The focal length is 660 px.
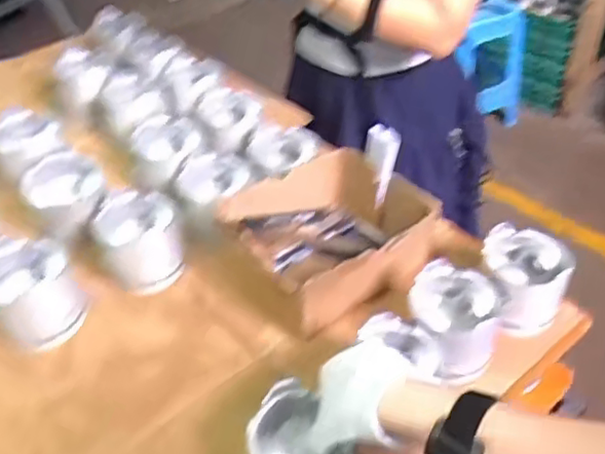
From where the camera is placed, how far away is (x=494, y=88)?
90.23 inches

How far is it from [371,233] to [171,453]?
13.98 inches

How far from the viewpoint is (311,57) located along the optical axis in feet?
3.372

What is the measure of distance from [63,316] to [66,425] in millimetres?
115

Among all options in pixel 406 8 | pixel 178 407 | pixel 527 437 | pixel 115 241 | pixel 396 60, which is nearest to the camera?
pixel 527 437

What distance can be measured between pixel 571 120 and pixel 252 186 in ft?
6.485

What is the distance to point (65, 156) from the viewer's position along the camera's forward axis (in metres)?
0.804

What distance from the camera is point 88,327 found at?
712 millimetres

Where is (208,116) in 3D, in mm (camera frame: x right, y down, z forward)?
(-127, -149, 896)

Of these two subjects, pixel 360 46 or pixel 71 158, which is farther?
pixel 360 46

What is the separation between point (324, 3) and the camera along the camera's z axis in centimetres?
90.6

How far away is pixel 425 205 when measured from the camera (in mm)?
761

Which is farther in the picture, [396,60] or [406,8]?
[396,60]

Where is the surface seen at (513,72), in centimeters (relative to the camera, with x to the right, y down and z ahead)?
(74.7, -54.9, 231.3)

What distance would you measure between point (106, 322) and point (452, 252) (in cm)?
41.9

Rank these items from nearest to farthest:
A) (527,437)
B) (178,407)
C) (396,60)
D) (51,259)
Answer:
(527,437), (178,407), (51,259), (396,60)

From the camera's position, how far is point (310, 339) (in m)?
0.714

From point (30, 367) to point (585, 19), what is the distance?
1.942 m

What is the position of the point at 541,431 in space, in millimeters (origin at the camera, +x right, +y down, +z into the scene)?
(147, 126, 399)

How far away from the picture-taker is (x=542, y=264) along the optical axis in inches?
28.31

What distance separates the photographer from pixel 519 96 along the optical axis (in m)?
2.354

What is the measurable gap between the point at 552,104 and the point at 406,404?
2.186 meters

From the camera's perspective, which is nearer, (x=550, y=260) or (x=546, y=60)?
(x=550, y=260)
